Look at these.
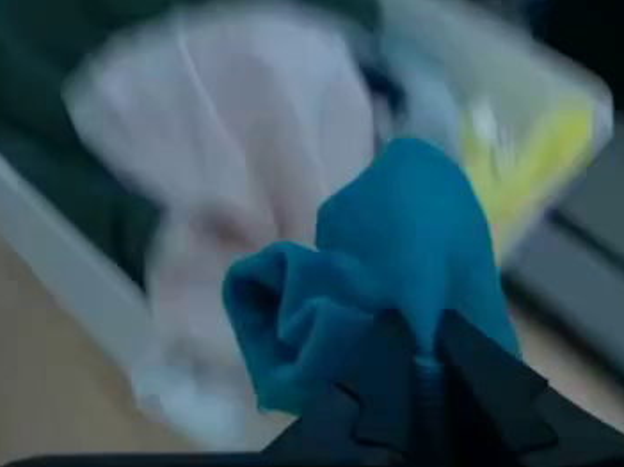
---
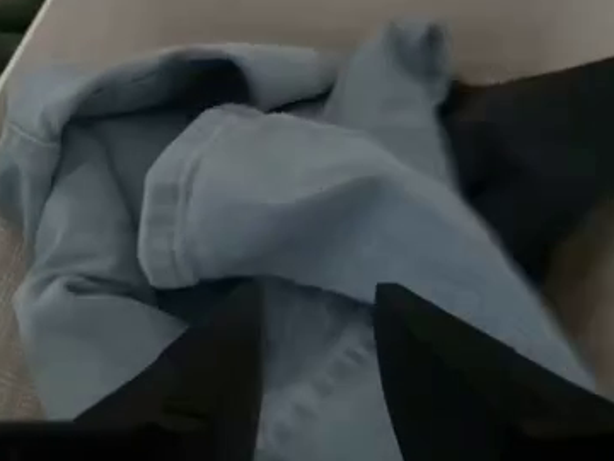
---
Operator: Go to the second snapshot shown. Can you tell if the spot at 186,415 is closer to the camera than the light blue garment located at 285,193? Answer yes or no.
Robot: yes
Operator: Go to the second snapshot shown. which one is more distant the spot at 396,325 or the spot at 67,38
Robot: spot at 67,38
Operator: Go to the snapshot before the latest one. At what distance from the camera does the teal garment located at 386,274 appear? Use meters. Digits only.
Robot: 0.104
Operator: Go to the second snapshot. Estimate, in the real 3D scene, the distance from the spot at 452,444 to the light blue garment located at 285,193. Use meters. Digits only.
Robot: 0.126
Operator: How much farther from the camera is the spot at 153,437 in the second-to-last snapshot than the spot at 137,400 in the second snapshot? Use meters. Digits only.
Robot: 0.352
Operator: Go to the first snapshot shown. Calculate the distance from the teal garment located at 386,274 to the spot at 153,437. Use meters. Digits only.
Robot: 0.360
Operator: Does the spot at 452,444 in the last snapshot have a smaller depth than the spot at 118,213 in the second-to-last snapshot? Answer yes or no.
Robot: yes
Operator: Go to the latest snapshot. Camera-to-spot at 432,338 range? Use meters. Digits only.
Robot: 0.082
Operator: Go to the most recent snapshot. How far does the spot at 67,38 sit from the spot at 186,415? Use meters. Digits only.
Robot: 0.287
